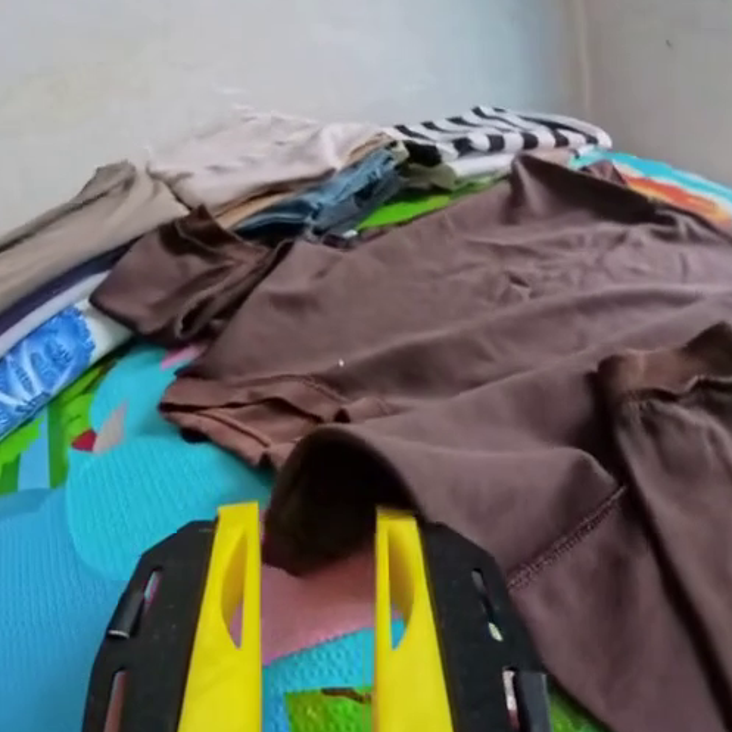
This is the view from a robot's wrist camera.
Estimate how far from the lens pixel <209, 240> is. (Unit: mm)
605 mm

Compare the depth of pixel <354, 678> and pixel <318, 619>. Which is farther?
pixel <318, 619>

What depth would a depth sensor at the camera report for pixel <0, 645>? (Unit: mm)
211 mm

